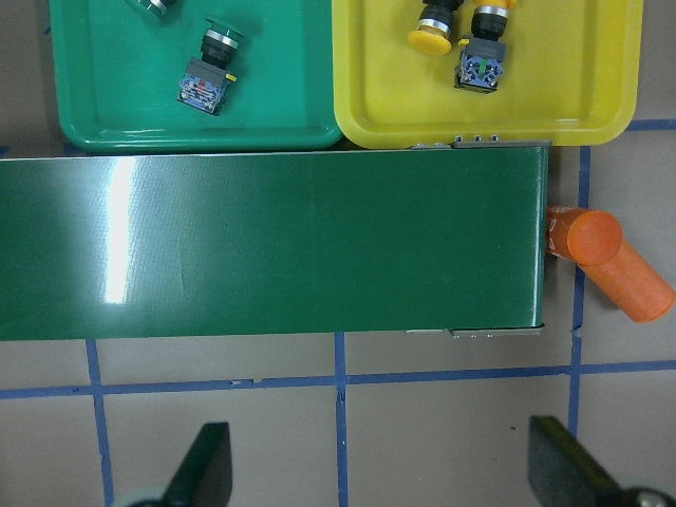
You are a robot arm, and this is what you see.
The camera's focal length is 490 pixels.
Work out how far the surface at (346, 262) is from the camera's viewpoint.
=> Roughly 0.40 m.
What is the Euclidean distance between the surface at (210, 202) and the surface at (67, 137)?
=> Roughly 0.15 m.
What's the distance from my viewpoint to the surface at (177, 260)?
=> Roughly 0.40 m.
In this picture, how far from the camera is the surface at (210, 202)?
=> Roughly 0.39 m.
